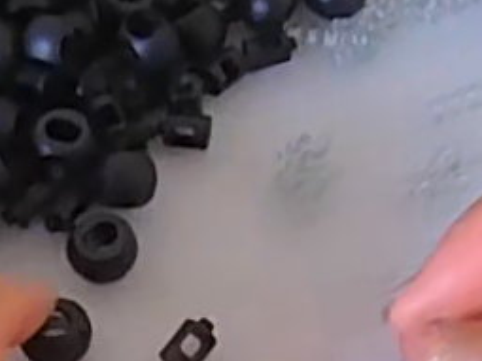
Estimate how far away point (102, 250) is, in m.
0.274
